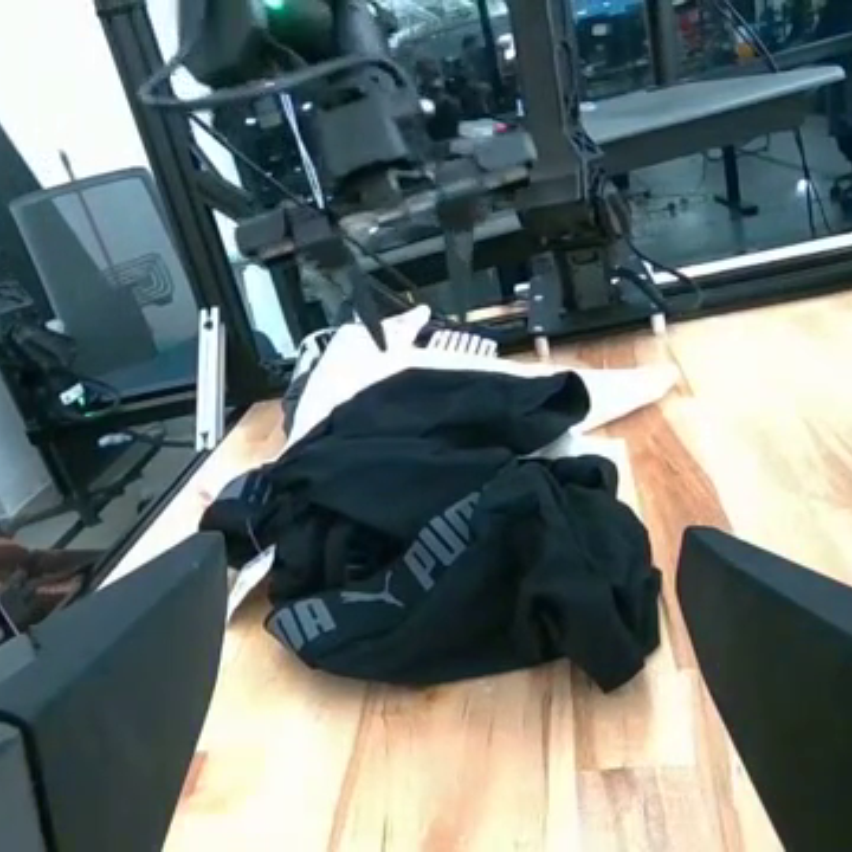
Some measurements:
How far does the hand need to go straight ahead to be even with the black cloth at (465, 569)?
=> 20 cm
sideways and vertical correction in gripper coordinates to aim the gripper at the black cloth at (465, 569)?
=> 2 cm to the right, 12 cm down
